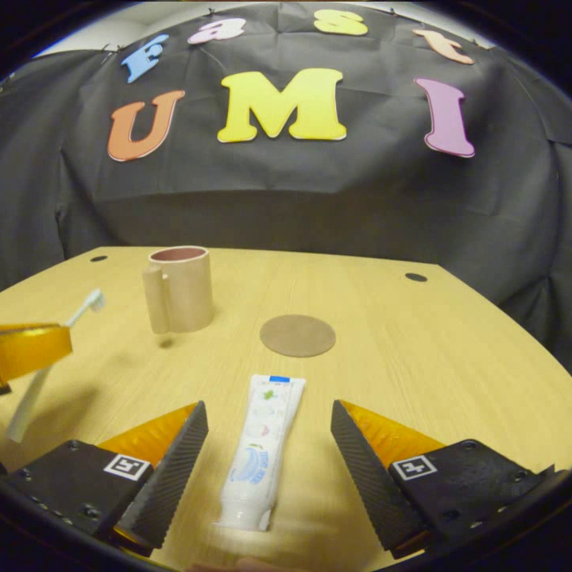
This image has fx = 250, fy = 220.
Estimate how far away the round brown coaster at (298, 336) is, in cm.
30.7
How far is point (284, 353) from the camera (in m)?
0.270
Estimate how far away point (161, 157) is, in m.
0.630
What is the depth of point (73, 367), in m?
0.214
